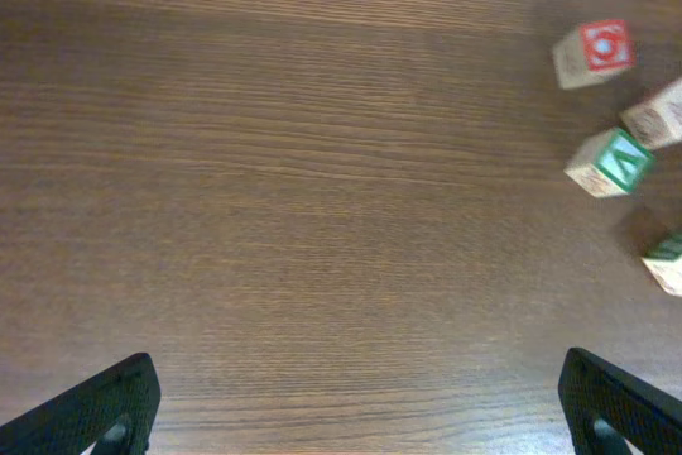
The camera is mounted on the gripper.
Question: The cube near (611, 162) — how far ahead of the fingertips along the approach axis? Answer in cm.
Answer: 17.1 centimeters or so.

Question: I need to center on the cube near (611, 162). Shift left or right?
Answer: I'm going with right.

